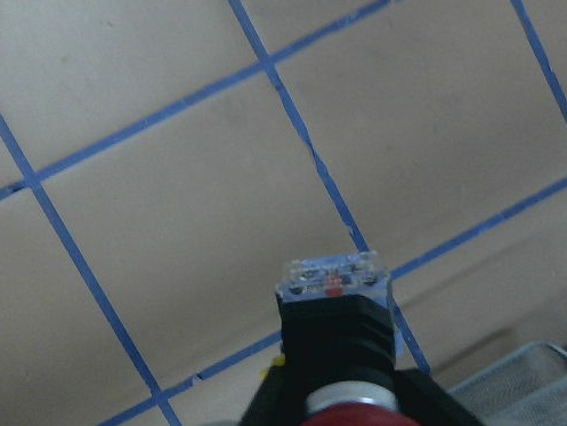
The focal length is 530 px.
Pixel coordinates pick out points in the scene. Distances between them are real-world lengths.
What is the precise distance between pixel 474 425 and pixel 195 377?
43.5 cm

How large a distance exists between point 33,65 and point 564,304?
554mm

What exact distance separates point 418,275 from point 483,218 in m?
0.085

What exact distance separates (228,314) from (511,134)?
323mm

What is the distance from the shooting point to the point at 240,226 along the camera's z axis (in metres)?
0.504

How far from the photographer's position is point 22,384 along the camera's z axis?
1.678 ft

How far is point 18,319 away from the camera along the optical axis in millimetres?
505

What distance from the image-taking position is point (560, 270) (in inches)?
20.43

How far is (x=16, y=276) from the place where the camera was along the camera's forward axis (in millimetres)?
501

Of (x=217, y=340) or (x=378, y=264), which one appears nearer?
(x=378, y=264)

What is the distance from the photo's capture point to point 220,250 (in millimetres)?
505

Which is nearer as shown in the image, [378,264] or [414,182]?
[378,264]

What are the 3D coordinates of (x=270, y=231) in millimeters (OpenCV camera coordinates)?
(-12, 17, 505)

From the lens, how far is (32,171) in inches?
19.38

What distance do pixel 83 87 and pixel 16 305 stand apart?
21.1cm

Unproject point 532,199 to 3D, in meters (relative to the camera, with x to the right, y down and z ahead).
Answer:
(0.244, -0.013, 0.511)

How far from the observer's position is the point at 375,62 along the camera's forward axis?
1.616 feet

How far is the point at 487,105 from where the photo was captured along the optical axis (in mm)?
500

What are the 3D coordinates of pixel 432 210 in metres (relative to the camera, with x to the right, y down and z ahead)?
(0.145, -0.002, 0.509)

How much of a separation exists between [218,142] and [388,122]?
161mm
